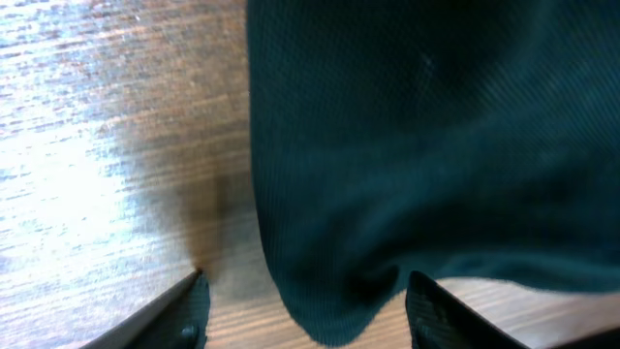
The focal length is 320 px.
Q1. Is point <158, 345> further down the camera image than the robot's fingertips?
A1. yes

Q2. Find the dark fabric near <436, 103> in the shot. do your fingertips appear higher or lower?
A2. lower

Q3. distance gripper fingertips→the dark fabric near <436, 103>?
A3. 6.3 cm

